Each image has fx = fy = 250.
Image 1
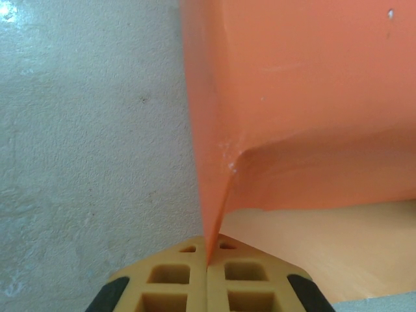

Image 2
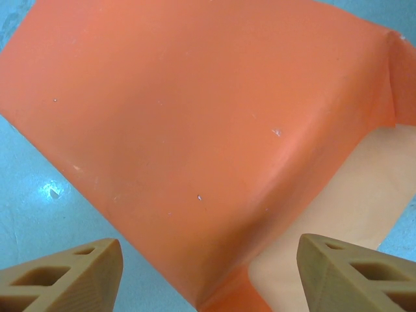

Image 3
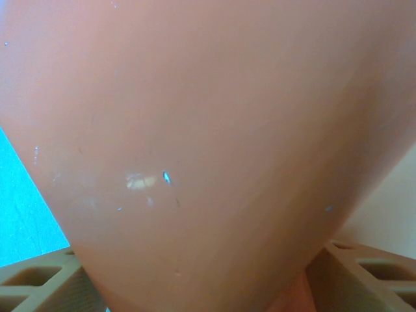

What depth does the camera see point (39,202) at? 211 mm
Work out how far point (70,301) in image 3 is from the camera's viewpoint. 66 mm
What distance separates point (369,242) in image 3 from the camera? 93 mm
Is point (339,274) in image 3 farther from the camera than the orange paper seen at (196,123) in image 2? No
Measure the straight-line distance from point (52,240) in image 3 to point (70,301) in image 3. 158 mm
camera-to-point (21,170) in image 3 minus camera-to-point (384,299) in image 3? 179 mm
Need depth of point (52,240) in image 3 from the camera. 196 mm
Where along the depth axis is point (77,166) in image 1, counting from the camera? 115 mm
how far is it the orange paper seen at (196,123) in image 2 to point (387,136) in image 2 132 mm
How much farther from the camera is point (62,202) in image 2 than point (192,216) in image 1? 106 mm
